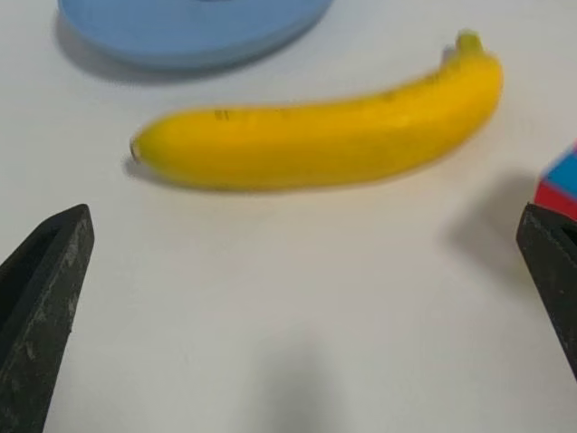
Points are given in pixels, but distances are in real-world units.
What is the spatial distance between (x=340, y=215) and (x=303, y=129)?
0.145 ft

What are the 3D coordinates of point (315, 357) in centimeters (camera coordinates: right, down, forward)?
(1.1, 5.7, 23.7)

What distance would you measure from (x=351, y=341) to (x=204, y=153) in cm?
11.1

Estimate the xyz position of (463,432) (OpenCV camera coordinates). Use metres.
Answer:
(0.063, 0.079, 0.213)

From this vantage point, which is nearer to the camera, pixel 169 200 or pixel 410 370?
pixel 410 370

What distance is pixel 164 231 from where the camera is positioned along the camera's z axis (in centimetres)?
28.7

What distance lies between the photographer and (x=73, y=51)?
0.39 meters

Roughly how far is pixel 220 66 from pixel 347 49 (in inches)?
3.08

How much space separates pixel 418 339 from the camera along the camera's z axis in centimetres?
23.8

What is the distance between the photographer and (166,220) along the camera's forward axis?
0.956ft

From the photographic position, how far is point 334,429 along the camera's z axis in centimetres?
21.9

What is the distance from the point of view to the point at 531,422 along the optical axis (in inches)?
8.39

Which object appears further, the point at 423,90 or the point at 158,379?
the point at 423,90

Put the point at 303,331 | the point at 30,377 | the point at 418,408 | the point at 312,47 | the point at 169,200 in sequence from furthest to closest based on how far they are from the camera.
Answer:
the point at 312,47 > the point at 169,200 > the point at 303,331 > the point at 418,408 > the point at 30,377

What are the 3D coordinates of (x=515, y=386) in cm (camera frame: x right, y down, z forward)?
(8.5, 6.4, 22.2)

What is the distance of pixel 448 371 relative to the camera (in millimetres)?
228

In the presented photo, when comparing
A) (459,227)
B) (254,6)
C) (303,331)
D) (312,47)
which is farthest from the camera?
(254,6)

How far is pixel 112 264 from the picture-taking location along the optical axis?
0.28 metres

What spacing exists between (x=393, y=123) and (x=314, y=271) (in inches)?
2.96

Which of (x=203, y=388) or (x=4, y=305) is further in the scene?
(x=203, y=388)

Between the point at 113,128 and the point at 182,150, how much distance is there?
0.268 ft

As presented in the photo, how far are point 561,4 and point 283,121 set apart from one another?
20.6 cm

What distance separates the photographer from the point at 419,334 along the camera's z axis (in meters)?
0.24
